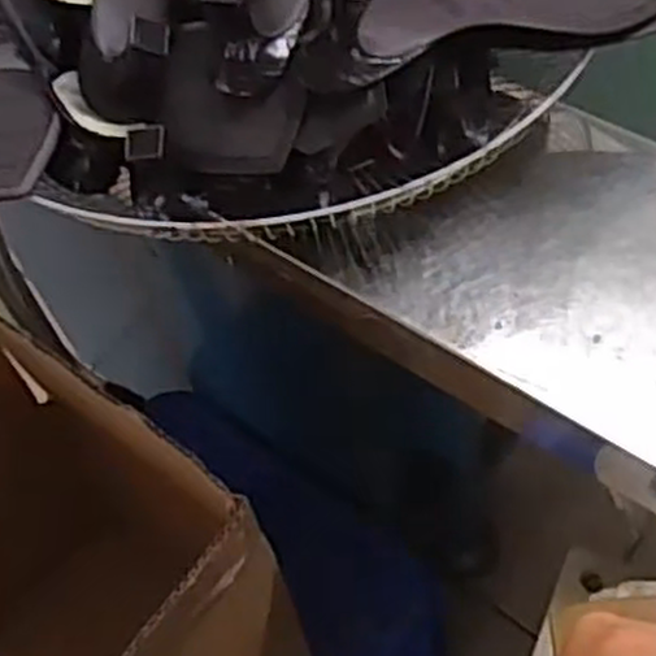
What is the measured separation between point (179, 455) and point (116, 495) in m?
0.297

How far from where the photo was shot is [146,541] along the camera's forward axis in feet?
3.189

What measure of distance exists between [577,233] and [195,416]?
0.667 meters

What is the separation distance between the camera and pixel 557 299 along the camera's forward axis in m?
0.543

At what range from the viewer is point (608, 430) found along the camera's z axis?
492mm

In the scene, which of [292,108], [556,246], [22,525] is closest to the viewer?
[292,108]

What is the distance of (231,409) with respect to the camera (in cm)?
113.7

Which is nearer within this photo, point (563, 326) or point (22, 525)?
point (563, 326)

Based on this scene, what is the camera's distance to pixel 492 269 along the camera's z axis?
55.9 centimetres

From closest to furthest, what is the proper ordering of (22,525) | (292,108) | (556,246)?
(292,108) → (556,246) → (22,525)

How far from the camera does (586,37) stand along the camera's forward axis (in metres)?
0.534

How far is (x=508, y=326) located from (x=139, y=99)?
0.236 metres

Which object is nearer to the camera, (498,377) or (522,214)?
(498,377)

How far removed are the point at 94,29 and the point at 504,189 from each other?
0.826ft

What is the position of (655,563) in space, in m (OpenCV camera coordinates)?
(0.191, 0.137, 0.582)

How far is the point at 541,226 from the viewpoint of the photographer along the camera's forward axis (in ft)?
1.883

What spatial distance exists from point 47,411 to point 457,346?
47.6 cm

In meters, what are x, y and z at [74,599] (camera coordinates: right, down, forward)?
(-0.235, 0.252, 0.964)

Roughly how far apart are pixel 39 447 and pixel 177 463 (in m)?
0.271

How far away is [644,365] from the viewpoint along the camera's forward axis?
0.512 m

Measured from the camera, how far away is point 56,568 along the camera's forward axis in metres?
0.948

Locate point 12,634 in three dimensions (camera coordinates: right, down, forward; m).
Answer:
(-0.291, 0.283, 0.962)
